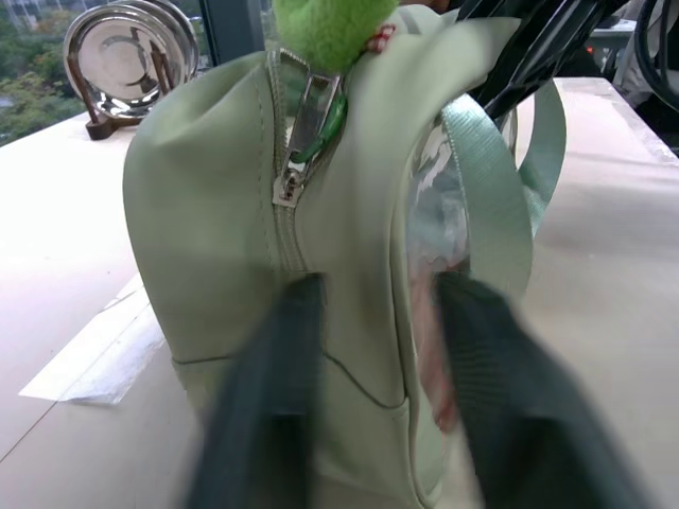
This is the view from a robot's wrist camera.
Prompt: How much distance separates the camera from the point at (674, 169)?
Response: approx. 0.382 metres

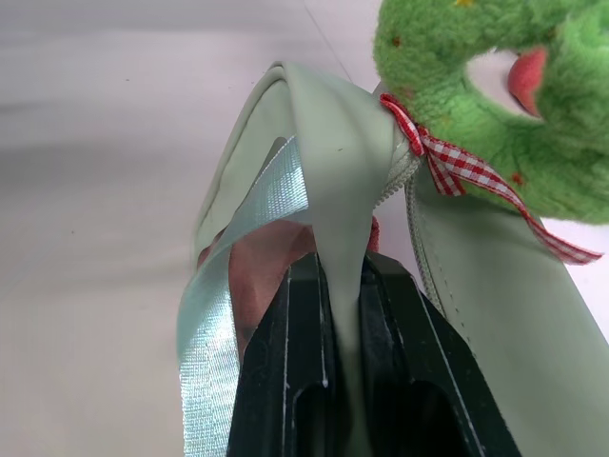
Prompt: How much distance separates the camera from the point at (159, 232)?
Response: approx. 0.223 metres

